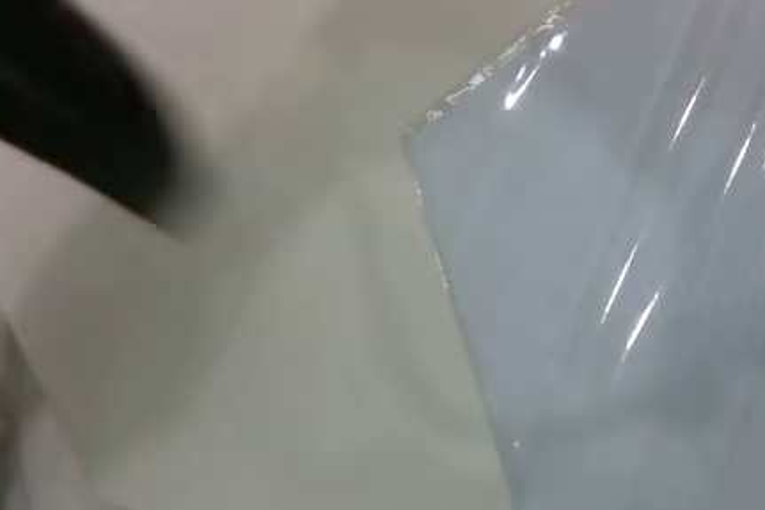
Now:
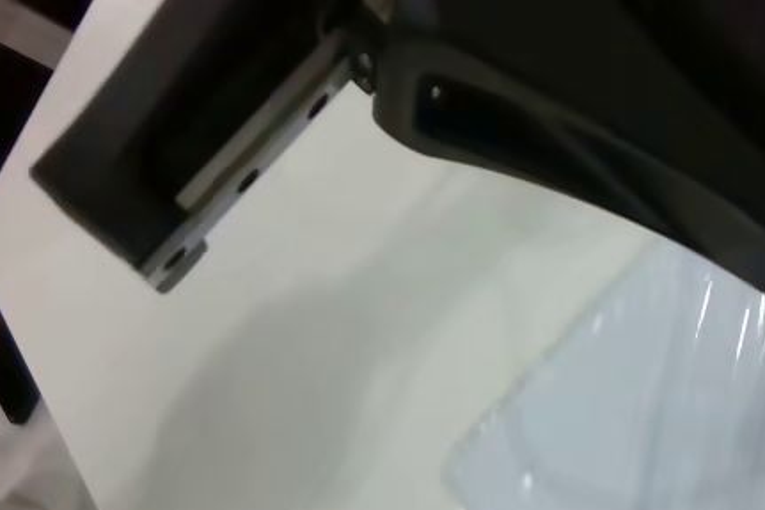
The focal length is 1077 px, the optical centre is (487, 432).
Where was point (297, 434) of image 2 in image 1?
[246, 268]
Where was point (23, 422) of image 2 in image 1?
out of view
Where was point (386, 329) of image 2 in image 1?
[348, 146]
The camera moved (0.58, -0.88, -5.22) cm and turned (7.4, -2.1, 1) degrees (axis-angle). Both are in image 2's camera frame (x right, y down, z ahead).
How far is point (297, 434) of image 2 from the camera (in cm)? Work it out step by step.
In image 1: (246, 268)
Lens distortion: small
With the camera's turn undone = (246, 268) rotated by (-7.4, 2.1, -1) degrees = (288, 413)
Parallax in y = 413 - 434 = -21 px
Pixels from centre = 413 - 432 = -19 px
Depth = (focal length · move down - pixels from centre · move ahead) / parallax = (1077 · (-0.88) - (-19) · (-5.22)) / (-21) = (-947.76 - 99.18) / (-21) = -1046.94 / (-21) = 49.9 cm
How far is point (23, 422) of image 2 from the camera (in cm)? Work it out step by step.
In image 1: out of view, so can't triangulate
Depth ≈ 135.9 cm
